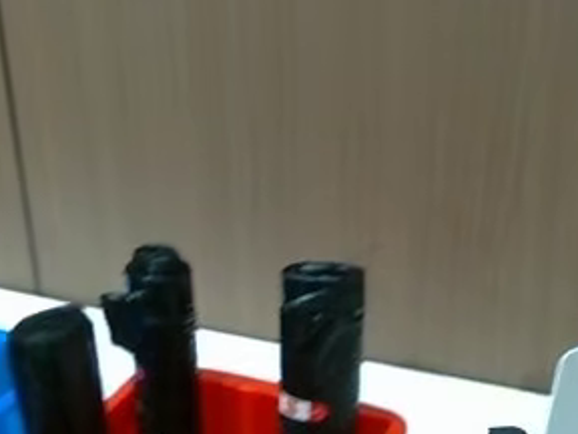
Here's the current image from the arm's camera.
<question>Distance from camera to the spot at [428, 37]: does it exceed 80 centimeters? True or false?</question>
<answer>False.</answer>
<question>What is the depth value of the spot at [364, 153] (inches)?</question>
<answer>23.4</answer>
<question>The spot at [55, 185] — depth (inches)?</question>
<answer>28.2</answer>
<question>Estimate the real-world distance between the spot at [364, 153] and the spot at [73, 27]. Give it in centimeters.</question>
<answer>26.5</answer>
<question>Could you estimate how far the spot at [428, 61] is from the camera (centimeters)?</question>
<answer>55.1</answer>
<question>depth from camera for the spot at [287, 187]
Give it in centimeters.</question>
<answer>62.9</answer>
